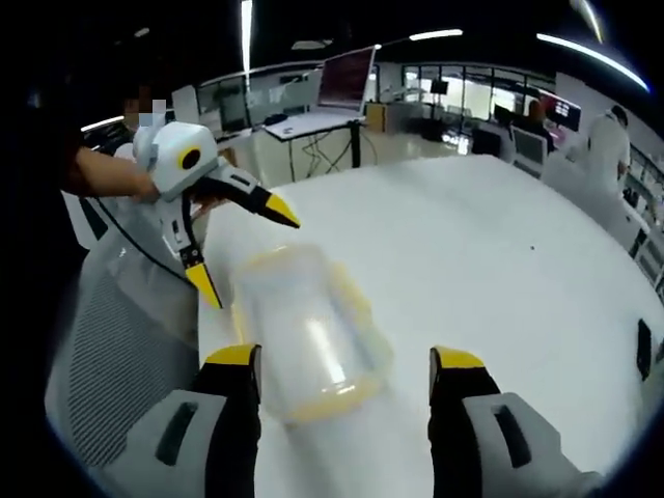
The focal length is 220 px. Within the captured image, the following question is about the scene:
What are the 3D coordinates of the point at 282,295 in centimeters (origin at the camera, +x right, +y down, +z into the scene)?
(-7.9, 5.8, 28.6)

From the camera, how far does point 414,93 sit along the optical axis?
4008 millimetres

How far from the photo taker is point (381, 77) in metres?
4.126

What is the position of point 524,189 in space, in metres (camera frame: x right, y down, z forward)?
(0.622, -0.214, 0.530)

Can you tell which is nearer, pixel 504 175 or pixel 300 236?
pixel 300 236

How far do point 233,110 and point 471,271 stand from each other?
6.001 metres

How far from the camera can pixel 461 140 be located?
11.726ft

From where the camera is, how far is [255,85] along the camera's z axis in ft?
12.939

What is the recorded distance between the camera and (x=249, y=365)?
8.2cm

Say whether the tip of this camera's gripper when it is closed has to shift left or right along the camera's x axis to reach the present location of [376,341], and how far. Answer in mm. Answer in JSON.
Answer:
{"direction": "right", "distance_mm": 27}

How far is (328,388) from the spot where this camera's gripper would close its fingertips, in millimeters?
105

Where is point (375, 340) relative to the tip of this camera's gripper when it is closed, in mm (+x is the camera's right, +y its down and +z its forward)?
(26, 43, 100)

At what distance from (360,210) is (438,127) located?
4.952 meters

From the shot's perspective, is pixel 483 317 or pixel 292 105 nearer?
pixel 483 317

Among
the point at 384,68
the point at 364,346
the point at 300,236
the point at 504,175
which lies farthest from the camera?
the point at 384,68

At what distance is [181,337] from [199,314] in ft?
0.154

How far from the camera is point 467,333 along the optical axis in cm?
21.8

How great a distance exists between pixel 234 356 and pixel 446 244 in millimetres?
348

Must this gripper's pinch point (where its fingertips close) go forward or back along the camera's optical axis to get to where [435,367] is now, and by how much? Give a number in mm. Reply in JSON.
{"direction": "back", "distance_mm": 48}

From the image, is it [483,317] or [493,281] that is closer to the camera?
[483,317]

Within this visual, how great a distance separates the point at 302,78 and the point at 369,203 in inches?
222.75

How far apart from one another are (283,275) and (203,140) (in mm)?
213

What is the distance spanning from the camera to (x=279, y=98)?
13.973 ft

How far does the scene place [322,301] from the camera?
10.82 inches

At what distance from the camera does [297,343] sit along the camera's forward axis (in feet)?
0.758

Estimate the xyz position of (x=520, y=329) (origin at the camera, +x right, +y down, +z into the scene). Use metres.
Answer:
(0.237, 0.102, 0.205)

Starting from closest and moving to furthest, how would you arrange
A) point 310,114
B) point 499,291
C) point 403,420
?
point 403,420, point 499,291, point 310,114
